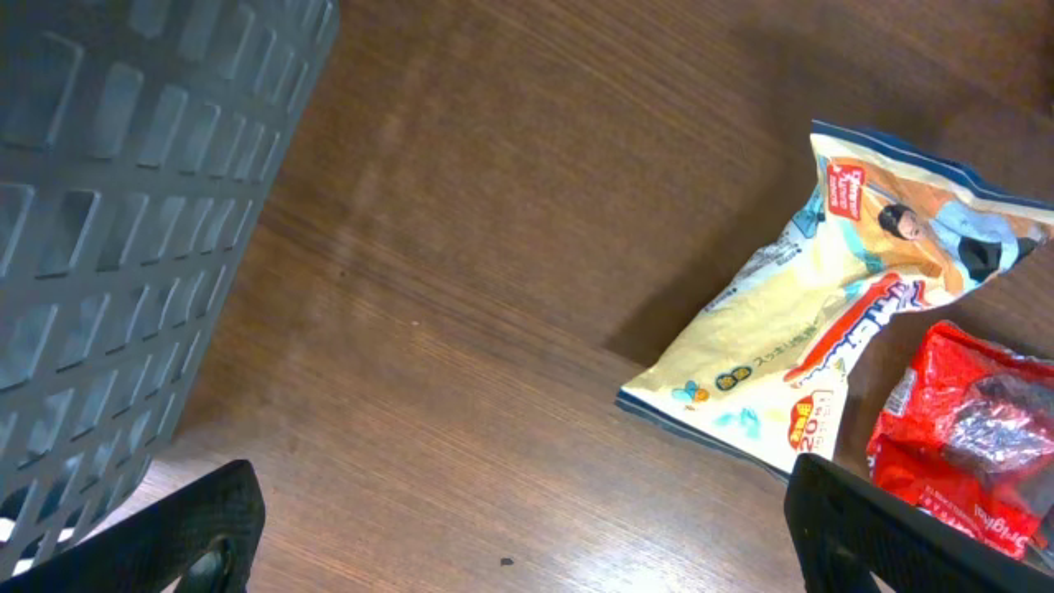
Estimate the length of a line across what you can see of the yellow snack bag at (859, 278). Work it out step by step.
Physical size ≈ 17.7 cm
Endpoints: (734, 453), (944, 162)
Size in the image = √((944 - 734)² + (453 - 162)²) = 359 px
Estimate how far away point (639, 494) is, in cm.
33.5
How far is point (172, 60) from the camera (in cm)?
15.9
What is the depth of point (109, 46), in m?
0.134
